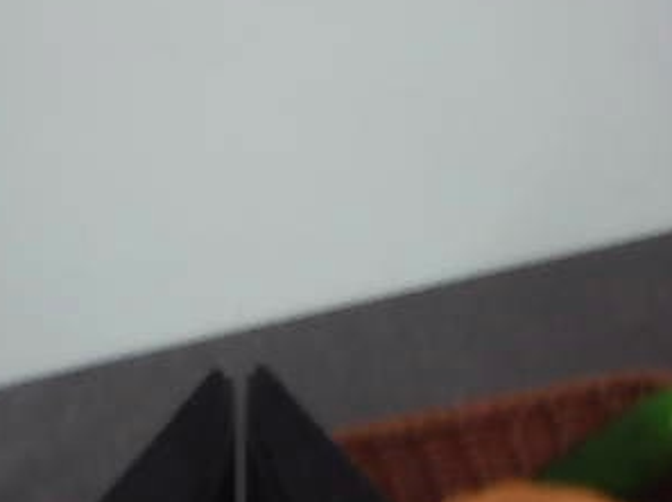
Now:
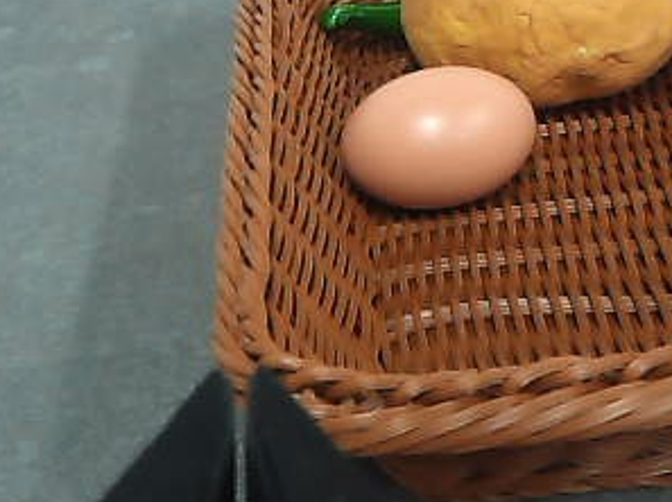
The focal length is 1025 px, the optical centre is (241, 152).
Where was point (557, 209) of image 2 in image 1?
out of view
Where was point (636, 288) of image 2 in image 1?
out of view
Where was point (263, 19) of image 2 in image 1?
out of view
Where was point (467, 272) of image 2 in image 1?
out of view
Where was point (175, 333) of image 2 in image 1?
out of view
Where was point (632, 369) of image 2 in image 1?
out of view
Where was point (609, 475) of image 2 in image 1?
out of view
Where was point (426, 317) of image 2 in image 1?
out of view
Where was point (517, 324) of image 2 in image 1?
out of view
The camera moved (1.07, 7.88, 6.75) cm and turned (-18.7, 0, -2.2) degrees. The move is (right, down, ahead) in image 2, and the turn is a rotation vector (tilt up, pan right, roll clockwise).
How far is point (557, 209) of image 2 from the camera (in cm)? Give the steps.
Same point in image 1: out of view, so can't triangulate
Depth by eye ~ 31.4 cm
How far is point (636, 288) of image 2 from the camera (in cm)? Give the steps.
Same point in image 1: out of view, so can't triangulate
Depth by eye ~ 28.1 cm
